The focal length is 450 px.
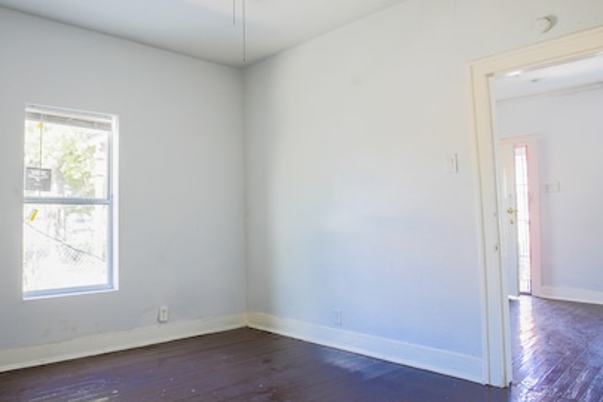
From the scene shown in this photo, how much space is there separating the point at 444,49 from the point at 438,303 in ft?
5.88

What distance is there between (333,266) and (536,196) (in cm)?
386

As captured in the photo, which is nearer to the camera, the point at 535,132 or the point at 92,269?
the point at 92,269

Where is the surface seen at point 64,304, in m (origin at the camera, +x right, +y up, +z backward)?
(-1.89, -0.83, -3.37)

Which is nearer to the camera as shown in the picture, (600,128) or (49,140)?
(49,140)

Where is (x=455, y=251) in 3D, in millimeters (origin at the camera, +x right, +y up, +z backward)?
(1028, -344, -3296)

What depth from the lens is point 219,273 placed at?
4.49m

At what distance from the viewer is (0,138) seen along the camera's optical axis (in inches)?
121

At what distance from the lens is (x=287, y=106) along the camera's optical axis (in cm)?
439

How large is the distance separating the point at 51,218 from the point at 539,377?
374 centimetres

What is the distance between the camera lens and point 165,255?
4065 mm

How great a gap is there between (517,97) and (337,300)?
14.6ft

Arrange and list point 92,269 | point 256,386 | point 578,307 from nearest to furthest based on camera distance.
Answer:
point 256,386
point 92,269
point 578,307

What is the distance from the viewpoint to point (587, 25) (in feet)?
9.21

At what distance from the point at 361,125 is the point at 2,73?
2.84 metres

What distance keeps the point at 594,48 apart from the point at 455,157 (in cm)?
95

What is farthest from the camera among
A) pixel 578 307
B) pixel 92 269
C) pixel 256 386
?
pixel 578 307

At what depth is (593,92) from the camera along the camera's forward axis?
6.20 m

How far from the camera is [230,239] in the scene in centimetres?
463

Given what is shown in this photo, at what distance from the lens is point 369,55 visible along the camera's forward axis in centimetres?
376

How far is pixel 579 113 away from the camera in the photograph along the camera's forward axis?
6.29 m

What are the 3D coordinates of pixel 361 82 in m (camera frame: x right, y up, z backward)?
(0.47, 0.98, -3.81)
